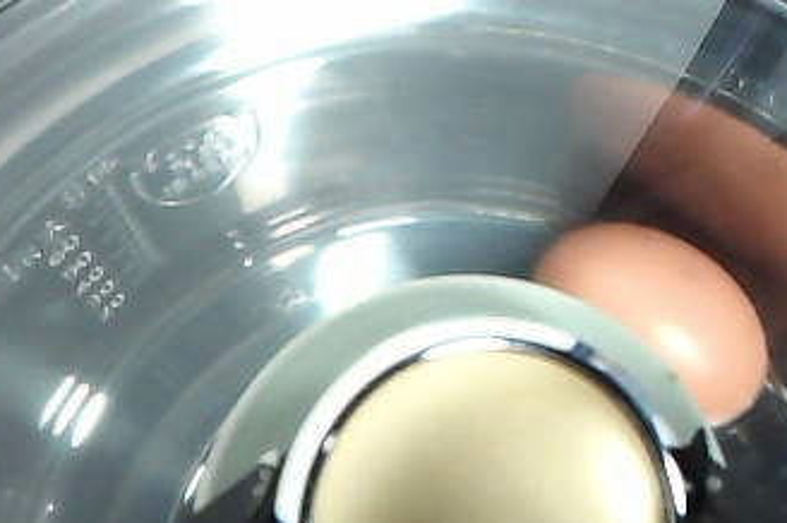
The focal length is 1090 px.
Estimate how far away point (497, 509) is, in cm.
10.7
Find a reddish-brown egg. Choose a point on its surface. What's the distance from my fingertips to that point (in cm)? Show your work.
Where the fingertips would meet: at (485, 490), depth: about 13.3 cm
Reddish-brown egg: at (661, 313), depth: about 22.6 cm
Forward = object depth - fingertip depth = 22.6 - 13.3 = 9.3 cm
Right of the fingertips: about 3.6 cm
Down from the fingertips: about -1.8 cm
Total distance = sqrt(forward^2 + right^2 + down^2) = sqrt(9.3^2 + 3.6^2 + (-1.8)^2) = 10.1 cm
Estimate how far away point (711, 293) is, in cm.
22.8
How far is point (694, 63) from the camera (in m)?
0.213
